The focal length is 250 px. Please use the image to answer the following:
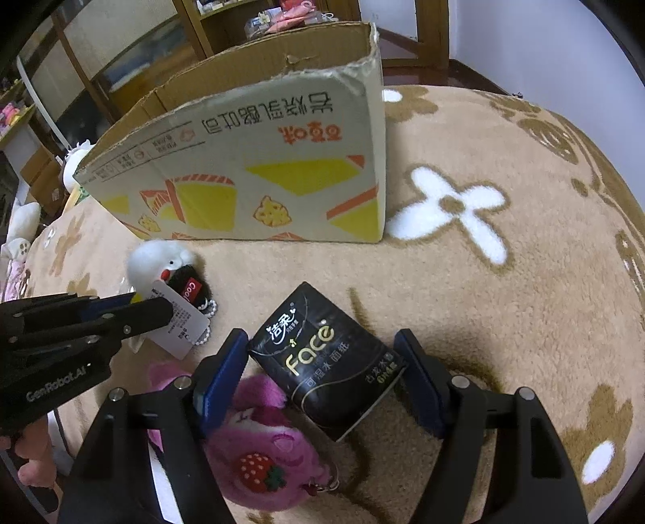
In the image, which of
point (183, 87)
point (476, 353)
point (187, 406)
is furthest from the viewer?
point (183, 87)

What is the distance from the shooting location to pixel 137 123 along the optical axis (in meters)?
0.175

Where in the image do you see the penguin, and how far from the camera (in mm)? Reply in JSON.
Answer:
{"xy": [161, 262], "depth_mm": 144}

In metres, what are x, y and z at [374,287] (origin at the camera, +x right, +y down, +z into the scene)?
(0.031, 0.011, 0.141)

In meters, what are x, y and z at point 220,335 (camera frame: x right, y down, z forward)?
(-0.065, 0.044, 0.147)

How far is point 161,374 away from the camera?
4.72 inches

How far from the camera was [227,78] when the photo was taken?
0.177m

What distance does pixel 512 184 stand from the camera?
0.145 m

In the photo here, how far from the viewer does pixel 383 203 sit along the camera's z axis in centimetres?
13.3

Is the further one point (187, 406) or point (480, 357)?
point (480, 357)

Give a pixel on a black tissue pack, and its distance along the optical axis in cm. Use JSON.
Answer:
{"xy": [326, 362], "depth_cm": 9.9}

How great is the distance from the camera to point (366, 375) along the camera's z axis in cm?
9.3

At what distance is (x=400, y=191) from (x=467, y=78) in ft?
6.243

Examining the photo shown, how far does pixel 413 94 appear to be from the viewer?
23.2cm

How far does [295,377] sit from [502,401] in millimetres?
84

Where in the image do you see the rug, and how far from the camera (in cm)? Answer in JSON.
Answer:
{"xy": [503, 302], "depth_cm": 11.3}

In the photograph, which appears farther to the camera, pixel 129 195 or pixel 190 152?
pixel 129 195

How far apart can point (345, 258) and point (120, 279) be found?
23.2 centimetres

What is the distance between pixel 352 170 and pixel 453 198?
95 mm

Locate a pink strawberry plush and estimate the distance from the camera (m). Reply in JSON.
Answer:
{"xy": [262, 439], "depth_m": 0.079}

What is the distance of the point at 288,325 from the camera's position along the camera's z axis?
11.3 centimetres
